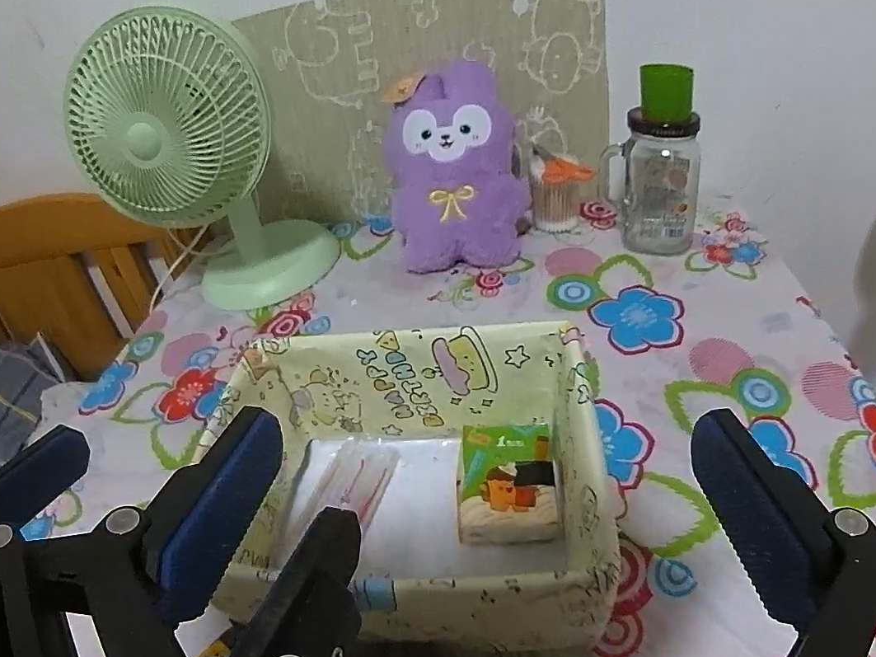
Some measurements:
(1) If this photo were printed across a two-page spread, which page would the yellow cartoon-print box at column 572, row 579 be on, right or left? Format: JSON
Solution: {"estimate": "right"}
(2) Does the part of the yellow cartoon-print box at column 572, row 579 fall inside the left half of the frame? Format: JSON
Solution: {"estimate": "no"}
